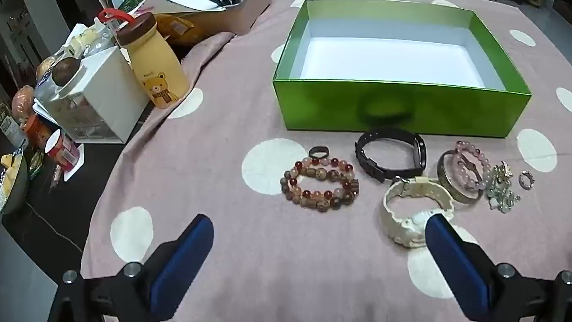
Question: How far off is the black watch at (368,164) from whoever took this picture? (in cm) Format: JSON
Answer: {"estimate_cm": 24}

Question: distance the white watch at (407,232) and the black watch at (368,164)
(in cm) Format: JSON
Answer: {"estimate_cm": 8}

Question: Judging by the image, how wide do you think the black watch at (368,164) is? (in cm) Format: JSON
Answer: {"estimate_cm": 7}

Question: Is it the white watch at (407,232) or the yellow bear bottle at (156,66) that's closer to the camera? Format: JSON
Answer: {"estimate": "white watch"}

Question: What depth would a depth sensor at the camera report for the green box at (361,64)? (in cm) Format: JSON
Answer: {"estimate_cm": 35}

